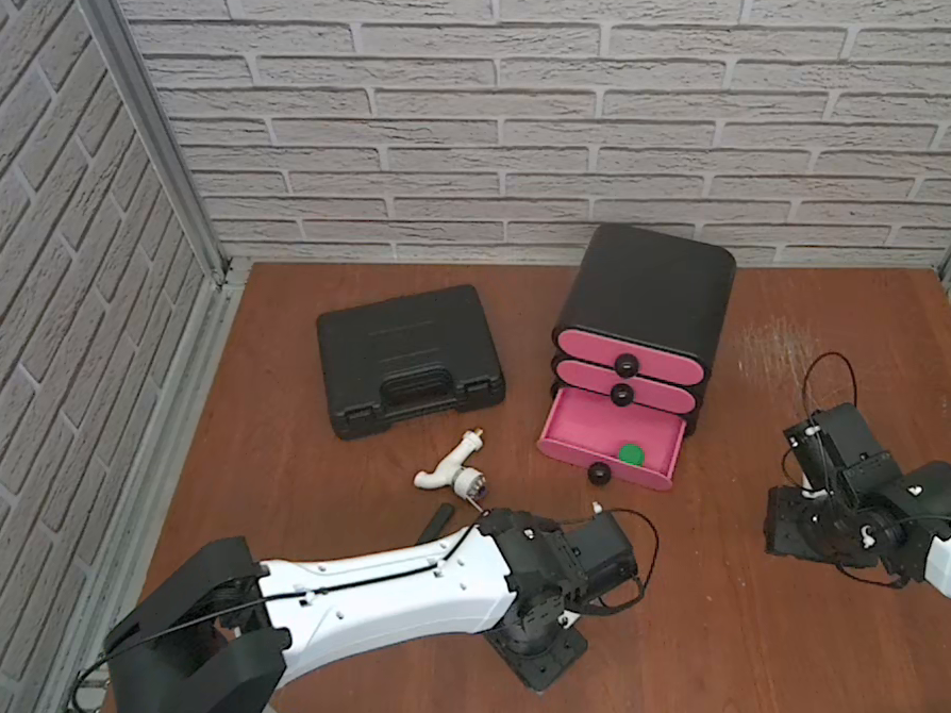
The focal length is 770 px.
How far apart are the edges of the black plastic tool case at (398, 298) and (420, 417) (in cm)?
19.1
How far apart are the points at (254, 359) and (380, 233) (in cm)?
27.4
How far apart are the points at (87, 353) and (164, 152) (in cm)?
31.3
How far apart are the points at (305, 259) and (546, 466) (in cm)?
55.6
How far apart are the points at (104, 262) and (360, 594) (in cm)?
69.1
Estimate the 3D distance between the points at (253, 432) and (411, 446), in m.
0.212
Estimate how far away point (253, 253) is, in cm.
125.9
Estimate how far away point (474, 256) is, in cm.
126.6
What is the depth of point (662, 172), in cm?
113.5
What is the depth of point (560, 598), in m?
0.592
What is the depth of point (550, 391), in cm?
103.5
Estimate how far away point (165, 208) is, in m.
1.125
